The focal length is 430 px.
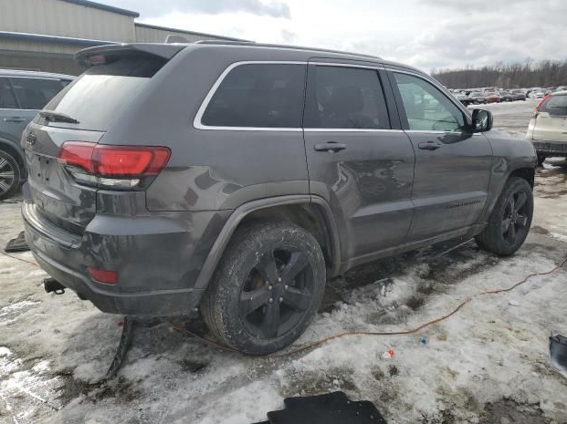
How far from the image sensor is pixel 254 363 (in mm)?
2711

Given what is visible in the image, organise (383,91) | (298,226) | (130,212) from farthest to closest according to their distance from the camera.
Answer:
(383,91) > (298,226) > (130,212)

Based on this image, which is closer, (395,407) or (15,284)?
(395,407)

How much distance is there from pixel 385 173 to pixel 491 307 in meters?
1.46

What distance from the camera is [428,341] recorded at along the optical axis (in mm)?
2993

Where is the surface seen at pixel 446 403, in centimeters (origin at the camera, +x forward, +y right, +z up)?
(241, 91, -107)

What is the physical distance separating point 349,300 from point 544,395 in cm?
146

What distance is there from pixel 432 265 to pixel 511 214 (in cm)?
107

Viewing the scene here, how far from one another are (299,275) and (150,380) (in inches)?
43.0

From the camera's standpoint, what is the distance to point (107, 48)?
2553mm

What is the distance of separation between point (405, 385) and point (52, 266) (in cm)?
214

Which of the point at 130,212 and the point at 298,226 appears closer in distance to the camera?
the point at 130,212

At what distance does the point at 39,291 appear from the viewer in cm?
357

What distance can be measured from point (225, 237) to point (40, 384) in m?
1.38

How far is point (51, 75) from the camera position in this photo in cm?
696

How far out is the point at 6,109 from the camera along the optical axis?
20.9 ft

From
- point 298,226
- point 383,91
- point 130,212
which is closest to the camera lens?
point 130,212

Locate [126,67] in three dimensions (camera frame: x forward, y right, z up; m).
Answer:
(2.49, -0.90, 0.83)

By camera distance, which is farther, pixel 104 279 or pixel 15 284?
pixel 15 284

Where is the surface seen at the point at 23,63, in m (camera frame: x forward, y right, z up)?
(14.35, -8.62, 4.93)

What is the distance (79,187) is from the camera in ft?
7.26

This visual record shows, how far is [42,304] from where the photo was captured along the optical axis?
3.37 m

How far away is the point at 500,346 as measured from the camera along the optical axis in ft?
9.72
